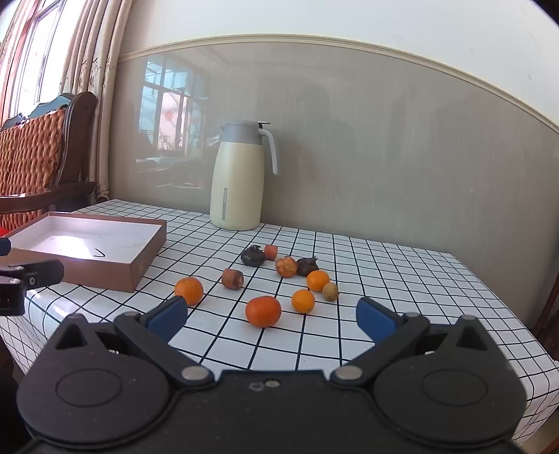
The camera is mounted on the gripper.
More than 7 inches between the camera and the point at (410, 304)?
yes
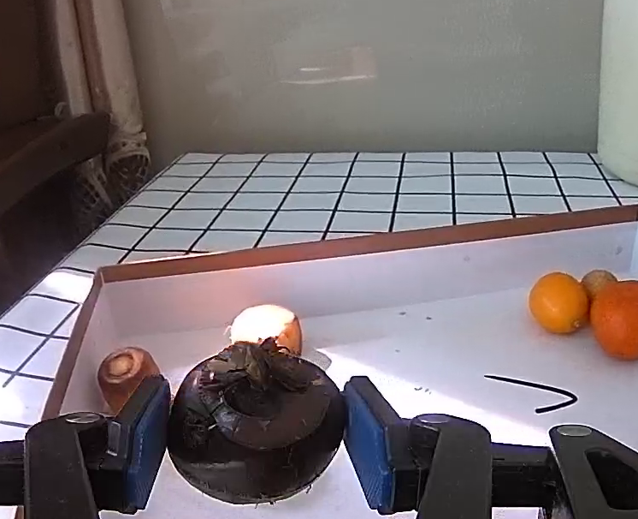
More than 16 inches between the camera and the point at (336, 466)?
no
